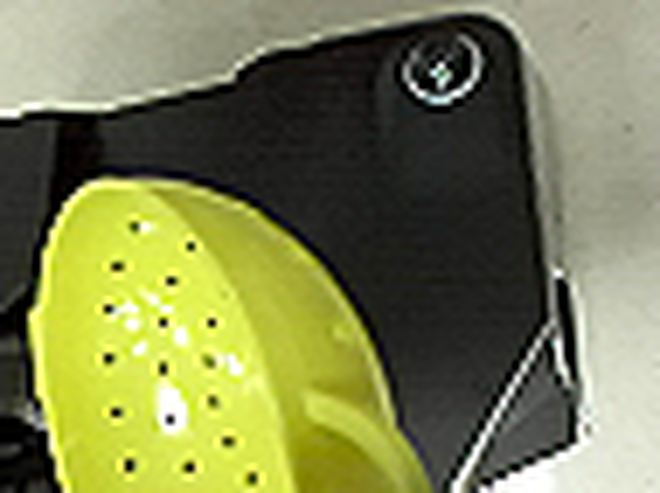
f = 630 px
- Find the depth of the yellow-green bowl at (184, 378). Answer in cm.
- 20.0 centimetres, roughly.
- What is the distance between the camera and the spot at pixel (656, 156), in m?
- It's roughly 0.699 metres from the lens.
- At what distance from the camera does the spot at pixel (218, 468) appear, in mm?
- Maybe 193 millimetres.
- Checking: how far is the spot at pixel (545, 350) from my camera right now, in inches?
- Looks like 15.8 inches.
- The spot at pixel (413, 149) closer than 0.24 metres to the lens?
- Nope
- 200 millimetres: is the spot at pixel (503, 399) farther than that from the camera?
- Yep
